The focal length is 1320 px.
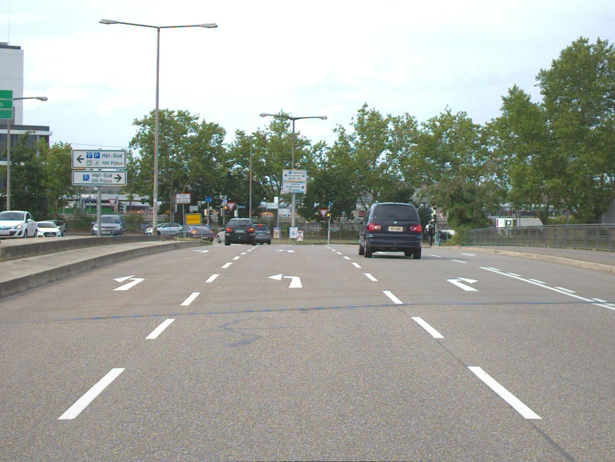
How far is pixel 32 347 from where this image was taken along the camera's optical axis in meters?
14.4

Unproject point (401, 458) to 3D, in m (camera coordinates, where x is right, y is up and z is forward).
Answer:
(0.58, -1.40, 8.17)

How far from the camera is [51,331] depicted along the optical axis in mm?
16293

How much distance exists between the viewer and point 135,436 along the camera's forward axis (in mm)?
8913

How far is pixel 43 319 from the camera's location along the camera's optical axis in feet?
58.9

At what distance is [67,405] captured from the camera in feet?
33.5

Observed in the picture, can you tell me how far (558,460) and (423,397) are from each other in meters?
2.69

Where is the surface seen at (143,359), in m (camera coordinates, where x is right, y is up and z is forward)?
(-1.64, -1.28, 13.25)

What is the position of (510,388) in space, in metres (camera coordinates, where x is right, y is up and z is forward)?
(1.74, -1.34, 11.26)

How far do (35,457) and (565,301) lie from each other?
1495cm

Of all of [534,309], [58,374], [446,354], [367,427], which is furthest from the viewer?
[534,309]

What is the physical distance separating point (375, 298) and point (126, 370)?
950 centimetres

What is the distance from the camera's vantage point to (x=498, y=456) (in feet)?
26.8

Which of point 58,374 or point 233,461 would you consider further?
point 58,374

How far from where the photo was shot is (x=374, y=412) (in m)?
9.93

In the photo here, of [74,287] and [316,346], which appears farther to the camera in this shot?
[74,287]

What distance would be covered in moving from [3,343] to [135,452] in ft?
22.7

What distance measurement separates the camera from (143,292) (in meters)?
23.2

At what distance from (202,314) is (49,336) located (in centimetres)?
345

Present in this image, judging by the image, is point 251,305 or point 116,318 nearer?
point 116,318

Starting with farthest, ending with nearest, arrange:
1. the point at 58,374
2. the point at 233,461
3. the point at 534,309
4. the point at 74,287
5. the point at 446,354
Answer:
1. the point at 74,287
2. the point at 534,309
3. the point at 446,354
4. the point at 58,374
5. the point at 233,461

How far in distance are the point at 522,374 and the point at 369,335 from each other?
383 cm

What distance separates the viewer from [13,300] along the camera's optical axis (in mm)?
21398
